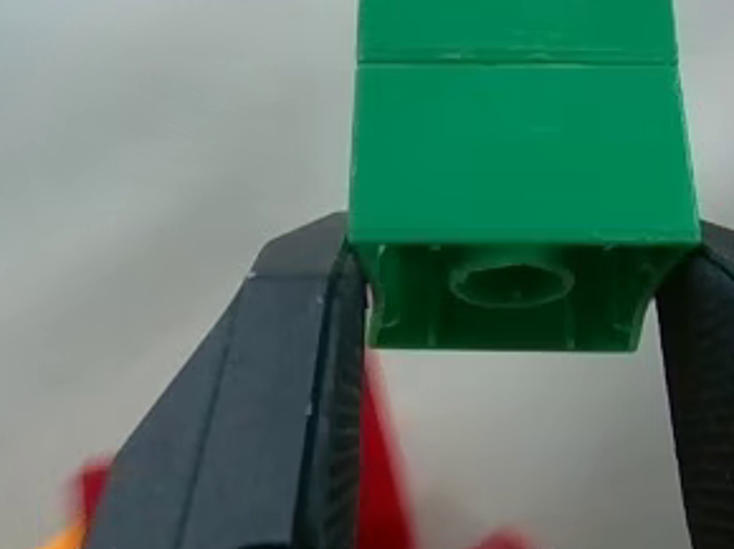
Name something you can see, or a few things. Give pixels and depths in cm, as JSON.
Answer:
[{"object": "green block", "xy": [517, 117], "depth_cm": 8.9}]

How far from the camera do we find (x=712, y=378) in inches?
3.19

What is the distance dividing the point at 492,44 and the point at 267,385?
0.041 metres

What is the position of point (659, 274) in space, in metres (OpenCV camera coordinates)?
(0.026, 0.000, 0.089)

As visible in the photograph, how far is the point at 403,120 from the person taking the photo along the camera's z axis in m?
0.090

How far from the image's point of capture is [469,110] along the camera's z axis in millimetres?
90

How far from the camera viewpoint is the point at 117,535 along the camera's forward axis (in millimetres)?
63

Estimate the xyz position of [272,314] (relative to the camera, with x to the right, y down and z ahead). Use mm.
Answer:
(-7, 3, 76)

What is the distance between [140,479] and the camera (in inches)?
2.56

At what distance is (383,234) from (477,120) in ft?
0.045

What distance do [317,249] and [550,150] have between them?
2.2cm

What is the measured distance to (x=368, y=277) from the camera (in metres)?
0.091

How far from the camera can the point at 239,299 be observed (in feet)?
0.258

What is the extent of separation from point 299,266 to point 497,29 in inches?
1.18

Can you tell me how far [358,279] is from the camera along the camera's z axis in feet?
0.291
